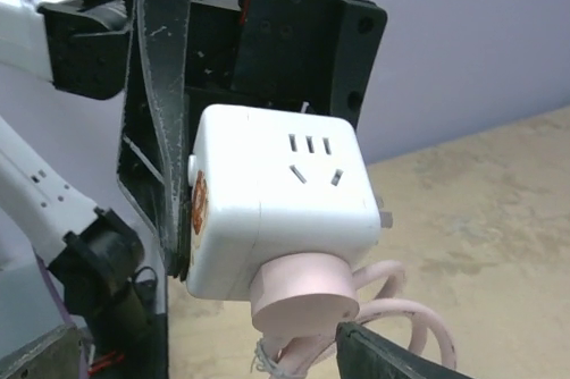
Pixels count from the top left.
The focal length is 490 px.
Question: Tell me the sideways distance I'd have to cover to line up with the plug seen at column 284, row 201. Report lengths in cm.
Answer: 2.4cm right or so.

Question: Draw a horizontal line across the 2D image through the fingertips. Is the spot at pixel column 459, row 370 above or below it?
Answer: The spot at pixel column 459, row 370 appears below the fingertips in the 2D image.

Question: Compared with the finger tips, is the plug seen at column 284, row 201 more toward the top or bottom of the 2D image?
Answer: The plug seen at column 284, row 201 is nearer the top of the 2D image than the finger tips.

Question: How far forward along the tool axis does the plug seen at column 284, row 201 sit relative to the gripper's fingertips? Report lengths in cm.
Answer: I'd say 2.9cm.

